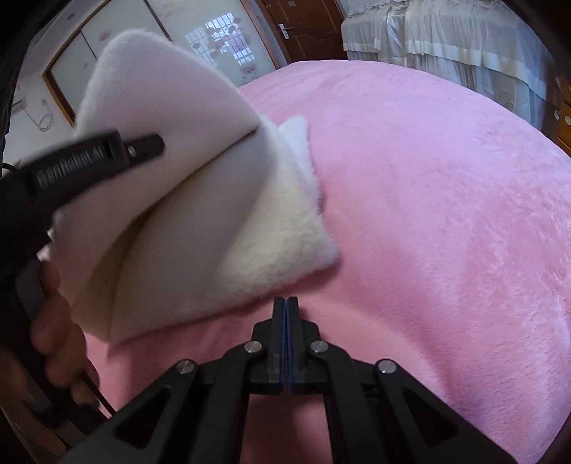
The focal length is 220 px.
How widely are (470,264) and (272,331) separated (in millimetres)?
107

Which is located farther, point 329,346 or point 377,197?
point 377,197

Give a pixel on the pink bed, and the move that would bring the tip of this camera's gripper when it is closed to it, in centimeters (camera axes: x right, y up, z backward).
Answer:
[428,214], offset (8.7, 5.6, 1.6)

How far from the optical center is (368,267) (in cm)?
11.3

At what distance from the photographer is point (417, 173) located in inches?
5.32

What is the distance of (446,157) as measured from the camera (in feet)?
0.431

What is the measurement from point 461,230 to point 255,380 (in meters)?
0.130

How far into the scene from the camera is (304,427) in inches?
2.89

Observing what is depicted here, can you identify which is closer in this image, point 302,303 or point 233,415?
point 233,415

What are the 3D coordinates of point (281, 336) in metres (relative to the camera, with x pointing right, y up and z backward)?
(-0.002, -0.036, -0.083)

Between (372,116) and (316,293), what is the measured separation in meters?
0.216

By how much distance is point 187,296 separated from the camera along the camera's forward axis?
130 millimetres

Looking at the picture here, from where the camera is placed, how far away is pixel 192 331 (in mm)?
127

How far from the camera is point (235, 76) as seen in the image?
57.16 inches

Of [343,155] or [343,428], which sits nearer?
[343,428]

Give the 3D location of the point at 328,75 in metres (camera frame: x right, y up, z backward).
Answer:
(0.109, 0.433, -0.425)

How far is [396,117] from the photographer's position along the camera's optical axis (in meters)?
0.191
